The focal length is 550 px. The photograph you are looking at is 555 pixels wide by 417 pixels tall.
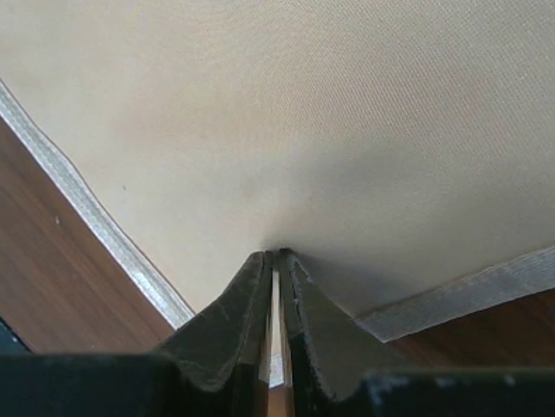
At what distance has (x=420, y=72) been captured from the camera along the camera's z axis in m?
0.10

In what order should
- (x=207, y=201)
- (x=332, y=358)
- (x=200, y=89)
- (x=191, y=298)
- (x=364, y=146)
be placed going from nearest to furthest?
(x=332, y=358) → (x=364, y=146) → (x=200, y=89) → (x=207, y=201) → (x=191, y=298)

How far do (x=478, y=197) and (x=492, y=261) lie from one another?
0.59 inches

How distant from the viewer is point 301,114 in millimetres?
124

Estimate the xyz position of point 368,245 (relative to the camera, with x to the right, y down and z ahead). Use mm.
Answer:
(22, 9, 131)

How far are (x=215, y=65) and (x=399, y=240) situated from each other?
60 mm

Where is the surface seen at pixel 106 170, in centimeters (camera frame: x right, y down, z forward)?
(-5.7, -1.3, 18.3)

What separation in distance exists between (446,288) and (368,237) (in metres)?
0.02

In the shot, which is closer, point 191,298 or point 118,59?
point 118,59

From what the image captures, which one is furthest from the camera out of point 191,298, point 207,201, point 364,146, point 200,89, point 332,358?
point 191,298

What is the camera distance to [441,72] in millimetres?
100

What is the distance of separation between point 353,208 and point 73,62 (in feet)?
0.32

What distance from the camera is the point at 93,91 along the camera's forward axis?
0.544 feet

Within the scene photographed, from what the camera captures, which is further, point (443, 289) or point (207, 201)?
point (207, 201)

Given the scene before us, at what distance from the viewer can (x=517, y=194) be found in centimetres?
10.3

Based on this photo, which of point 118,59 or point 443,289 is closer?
point 443,289

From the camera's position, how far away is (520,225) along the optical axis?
0.11 meters

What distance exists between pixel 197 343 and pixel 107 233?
125 millimetres

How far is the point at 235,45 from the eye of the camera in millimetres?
125

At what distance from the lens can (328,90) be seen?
0.12 meters

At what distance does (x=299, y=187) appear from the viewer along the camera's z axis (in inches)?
5.32

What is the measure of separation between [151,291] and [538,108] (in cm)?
14.9

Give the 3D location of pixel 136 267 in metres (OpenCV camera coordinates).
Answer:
(-0.050, 0.021, 0.199)
